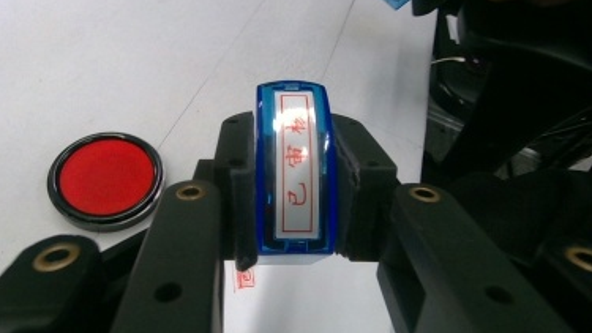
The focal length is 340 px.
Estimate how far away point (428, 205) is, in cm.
7.4
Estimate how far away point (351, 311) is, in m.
0.214
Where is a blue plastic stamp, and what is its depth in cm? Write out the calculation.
Pixel: (296, 188)
Edges: (296, 81), (296, 253)
Span in pixels = 253 - 81 = 172 px
Actual span ≈ 5.2 cm
Depth = focal length · actual span / span in pixels = 340 · 5.2 / 172 = 10.3 cm
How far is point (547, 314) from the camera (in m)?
0.048
